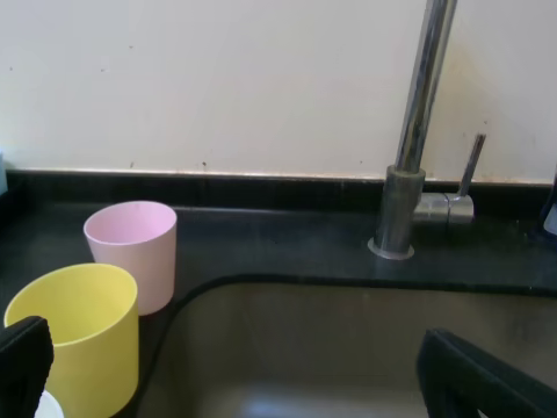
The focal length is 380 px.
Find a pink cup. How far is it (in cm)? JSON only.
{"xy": [130, 228], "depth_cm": 34.3}
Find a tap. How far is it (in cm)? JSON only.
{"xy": [409, 207], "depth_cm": 37.9}
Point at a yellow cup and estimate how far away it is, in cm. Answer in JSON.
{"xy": [81, 296], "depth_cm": 26.3}
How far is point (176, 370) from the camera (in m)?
0.333
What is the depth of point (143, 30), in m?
0.427
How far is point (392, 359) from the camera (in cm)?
40.5
